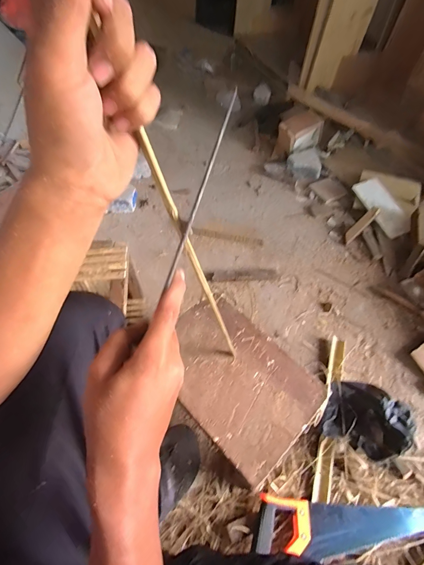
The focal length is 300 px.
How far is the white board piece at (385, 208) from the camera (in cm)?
113.4
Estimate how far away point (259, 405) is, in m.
0.581
